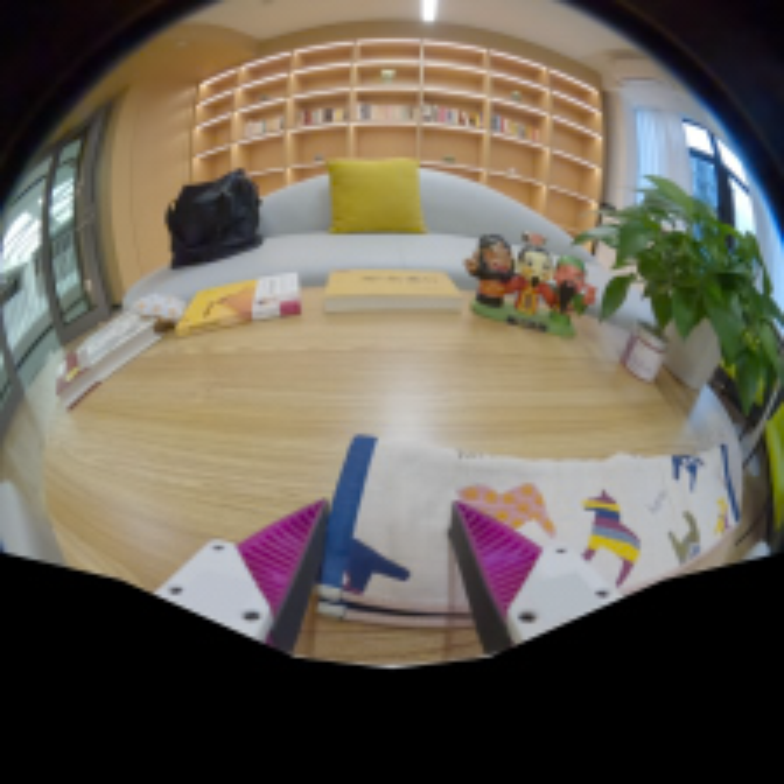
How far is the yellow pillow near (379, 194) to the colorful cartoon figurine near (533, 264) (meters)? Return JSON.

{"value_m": 0.973}

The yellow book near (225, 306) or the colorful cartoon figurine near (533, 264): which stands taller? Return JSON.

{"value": "colorful cartoon figurine"}

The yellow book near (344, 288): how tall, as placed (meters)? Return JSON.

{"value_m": 0.031}

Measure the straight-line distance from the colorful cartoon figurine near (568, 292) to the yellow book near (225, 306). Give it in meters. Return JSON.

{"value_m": 0.530}

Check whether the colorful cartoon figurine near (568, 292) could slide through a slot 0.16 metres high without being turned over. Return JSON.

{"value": true}

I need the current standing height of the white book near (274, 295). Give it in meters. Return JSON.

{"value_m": 0.026}

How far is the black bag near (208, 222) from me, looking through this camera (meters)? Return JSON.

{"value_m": 0.775}

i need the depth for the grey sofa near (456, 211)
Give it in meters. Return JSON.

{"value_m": 1.212}

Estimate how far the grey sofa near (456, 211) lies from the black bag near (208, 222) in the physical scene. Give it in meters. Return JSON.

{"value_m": 1.049}

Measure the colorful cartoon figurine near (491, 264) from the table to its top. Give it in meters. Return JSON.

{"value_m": 0.119}

